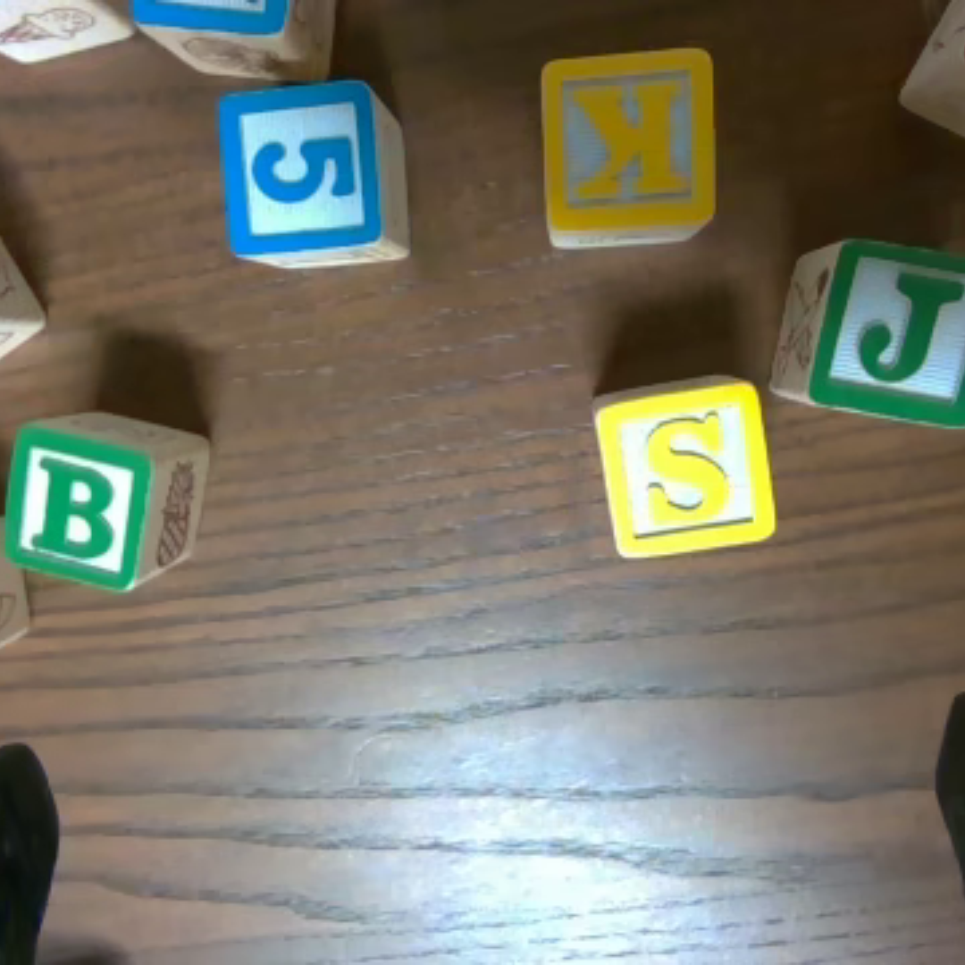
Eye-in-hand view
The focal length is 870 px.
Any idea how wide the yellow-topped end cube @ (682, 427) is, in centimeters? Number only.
2.9
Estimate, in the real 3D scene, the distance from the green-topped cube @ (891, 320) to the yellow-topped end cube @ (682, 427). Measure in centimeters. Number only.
4.1
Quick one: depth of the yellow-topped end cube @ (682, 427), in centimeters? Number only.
16.1
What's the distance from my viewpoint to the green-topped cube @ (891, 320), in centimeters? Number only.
15.4
